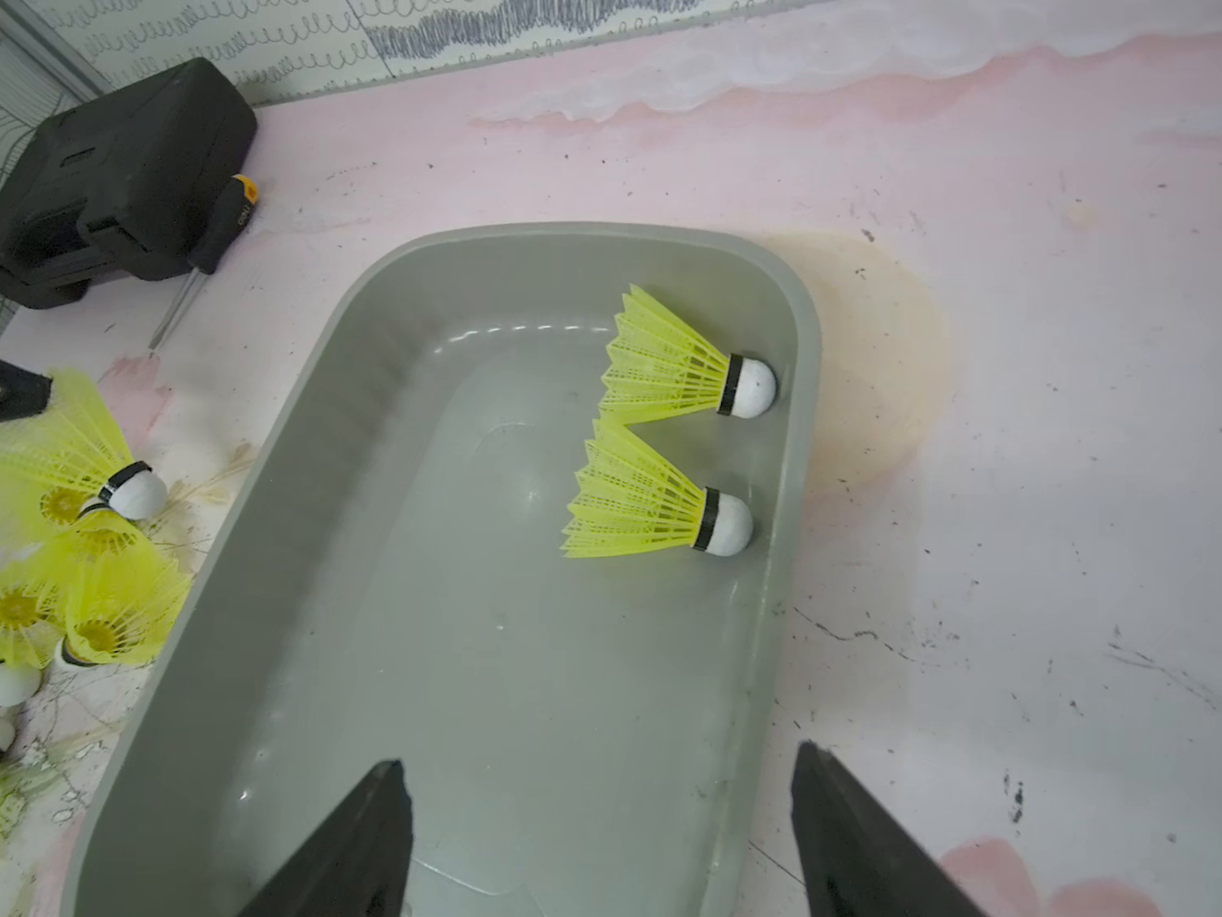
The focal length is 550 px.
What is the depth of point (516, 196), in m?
0.387
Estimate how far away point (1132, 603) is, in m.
0.200
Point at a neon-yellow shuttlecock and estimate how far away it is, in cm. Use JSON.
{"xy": [12, 607], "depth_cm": 36.0}
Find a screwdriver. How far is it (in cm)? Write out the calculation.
Position in the image: (239, 194)
Edges: (168, 335), (249, 178)
Size in pixels = √((249 - 168)² + (335 - 178)²) = 177 px
True size ≈ 14.3 cm
Depth = focal length · true size / size in pixels = 550 · 14.3 / 177 = 44.4 cm
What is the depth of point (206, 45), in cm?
54.9
